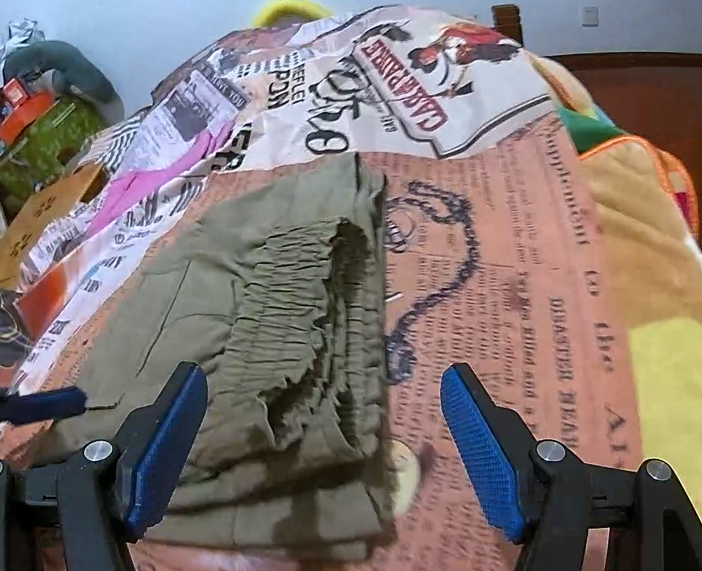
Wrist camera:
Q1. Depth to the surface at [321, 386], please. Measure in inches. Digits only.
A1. 7.4

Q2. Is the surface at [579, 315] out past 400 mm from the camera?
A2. no

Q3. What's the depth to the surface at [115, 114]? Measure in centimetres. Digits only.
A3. 155.3

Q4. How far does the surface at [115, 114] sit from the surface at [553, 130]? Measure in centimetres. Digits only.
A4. 190.6

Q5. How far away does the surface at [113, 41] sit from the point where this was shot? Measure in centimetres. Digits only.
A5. 127.3

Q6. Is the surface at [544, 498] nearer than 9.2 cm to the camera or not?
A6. yes

